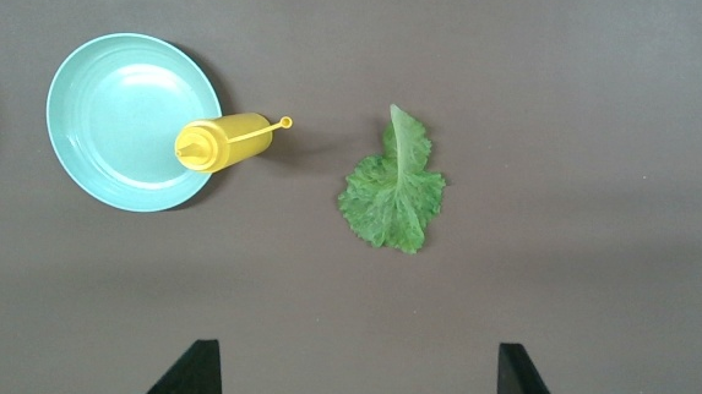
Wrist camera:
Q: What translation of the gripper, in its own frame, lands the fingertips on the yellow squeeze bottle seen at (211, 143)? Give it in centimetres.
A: Move 14.2 cm to the left, 6.4 cm up and 24.7 cm forward.
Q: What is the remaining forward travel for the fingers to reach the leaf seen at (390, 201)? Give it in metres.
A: It's 0.388 m.
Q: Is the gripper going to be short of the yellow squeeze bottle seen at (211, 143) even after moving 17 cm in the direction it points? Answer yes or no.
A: yes
